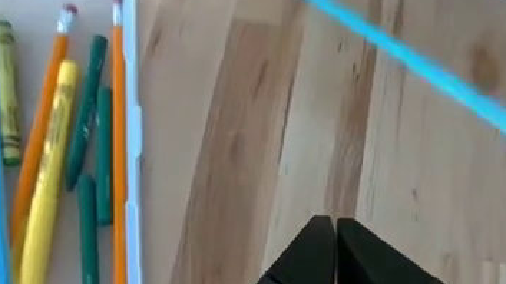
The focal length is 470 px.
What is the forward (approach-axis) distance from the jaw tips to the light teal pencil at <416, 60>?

The light teal pencil at <416, 60>: 7.1 in.

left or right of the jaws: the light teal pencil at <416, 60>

Easy: right.

